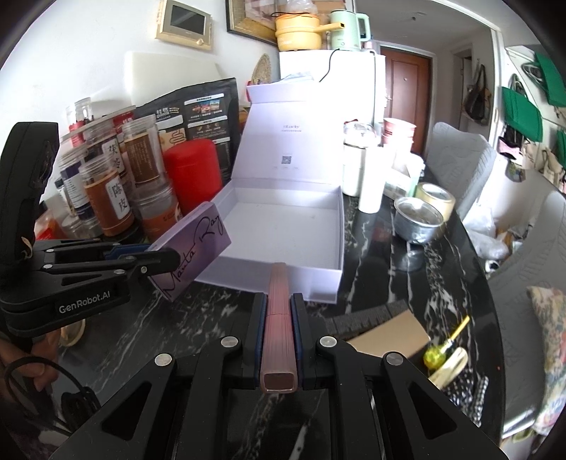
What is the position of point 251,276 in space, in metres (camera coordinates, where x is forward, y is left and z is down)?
(0.262, 0.033, 0.042)

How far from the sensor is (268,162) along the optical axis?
16.53 inches

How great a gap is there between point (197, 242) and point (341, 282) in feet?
0.64

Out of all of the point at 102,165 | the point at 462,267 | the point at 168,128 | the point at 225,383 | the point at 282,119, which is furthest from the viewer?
the point at 282,119

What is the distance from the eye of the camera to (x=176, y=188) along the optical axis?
13.63 inches

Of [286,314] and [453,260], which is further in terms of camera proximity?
[453,260]

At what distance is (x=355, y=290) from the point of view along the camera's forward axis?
273mm

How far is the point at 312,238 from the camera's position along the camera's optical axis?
14.04 inches

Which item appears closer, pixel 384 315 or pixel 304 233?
pixel 384 315

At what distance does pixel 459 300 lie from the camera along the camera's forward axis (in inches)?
9.16

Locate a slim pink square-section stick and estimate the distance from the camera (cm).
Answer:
[278,318], 9.8 cm

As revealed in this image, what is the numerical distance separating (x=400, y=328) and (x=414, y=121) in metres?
3.97

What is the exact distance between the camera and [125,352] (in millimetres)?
201

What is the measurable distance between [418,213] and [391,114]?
3634 mm

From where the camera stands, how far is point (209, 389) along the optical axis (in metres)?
0.05

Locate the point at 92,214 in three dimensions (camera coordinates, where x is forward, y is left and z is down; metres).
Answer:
(0.255, 0.300, -0.043)

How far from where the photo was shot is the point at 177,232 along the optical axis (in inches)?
6.80

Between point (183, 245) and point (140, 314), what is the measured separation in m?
0.16
